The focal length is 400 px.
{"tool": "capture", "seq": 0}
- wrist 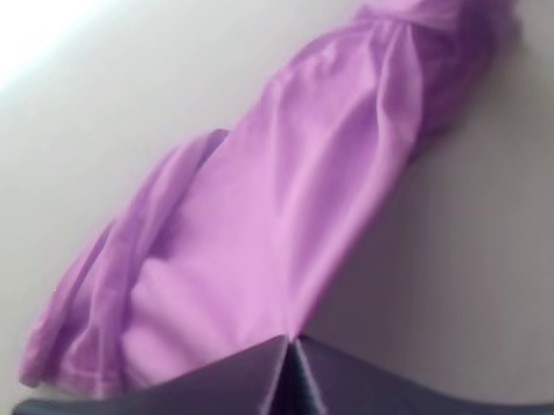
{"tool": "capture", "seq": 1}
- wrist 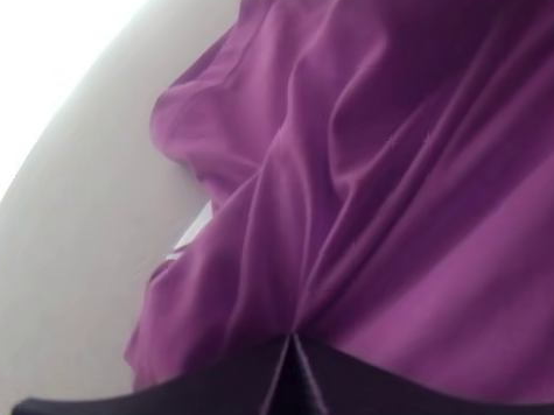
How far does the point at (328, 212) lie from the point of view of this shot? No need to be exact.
119 mm
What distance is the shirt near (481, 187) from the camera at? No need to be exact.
104 mm
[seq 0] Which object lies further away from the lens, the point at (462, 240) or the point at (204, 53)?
the point at (204, 53)
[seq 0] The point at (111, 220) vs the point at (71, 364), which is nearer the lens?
the point at (71, 364)
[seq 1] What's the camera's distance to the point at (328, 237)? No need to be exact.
113 mm
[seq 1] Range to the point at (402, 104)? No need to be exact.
120 mm
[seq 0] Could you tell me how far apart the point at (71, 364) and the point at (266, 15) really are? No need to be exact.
394 mm
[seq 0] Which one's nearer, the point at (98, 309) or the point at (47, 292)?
the point at (98, 309)
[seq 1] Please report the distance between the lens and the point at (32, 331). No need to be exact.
209 mm
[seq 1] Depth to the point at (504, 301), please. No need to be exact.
90 mm
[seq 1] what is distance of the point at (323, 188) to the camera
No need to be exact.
122 mm
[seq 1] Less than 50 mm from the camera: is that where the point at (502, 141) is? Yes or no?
no
